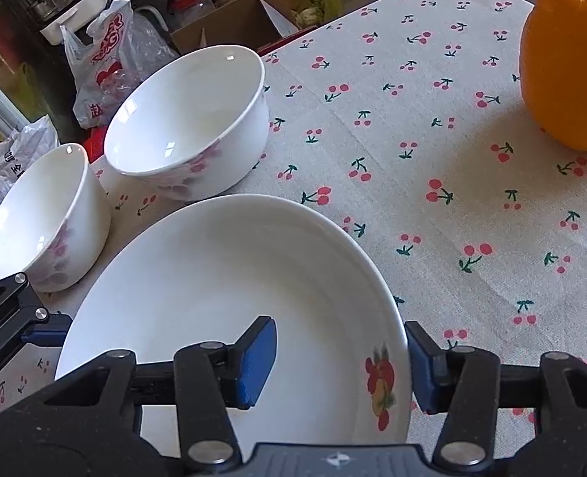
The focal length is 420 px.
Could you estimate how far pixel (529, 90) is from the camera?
It's 7.4 inches away.
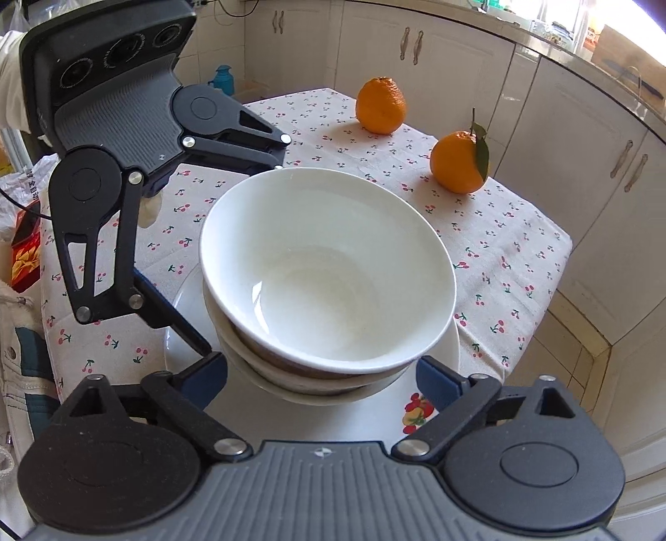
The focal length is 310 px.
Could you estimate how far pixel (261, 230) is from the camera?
It's 5.6 inches away.
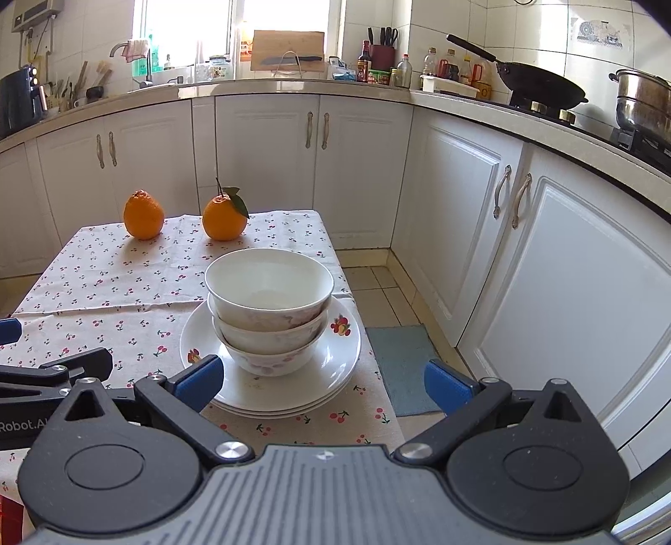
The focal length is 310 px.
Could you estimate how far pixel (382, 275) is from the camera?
It's 57.4 inches away.
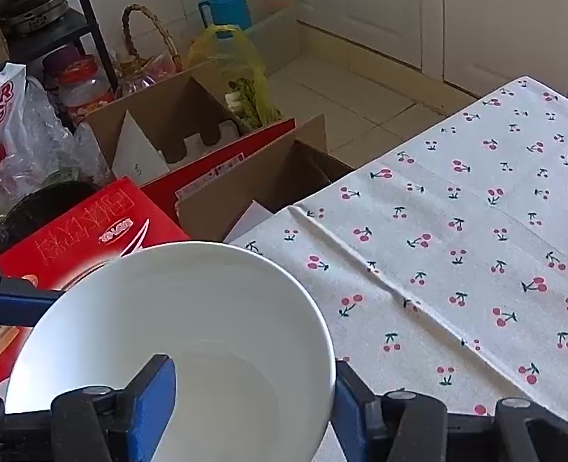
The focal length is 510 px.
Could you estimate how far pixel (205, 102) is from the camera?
It's 43.4 inches away.
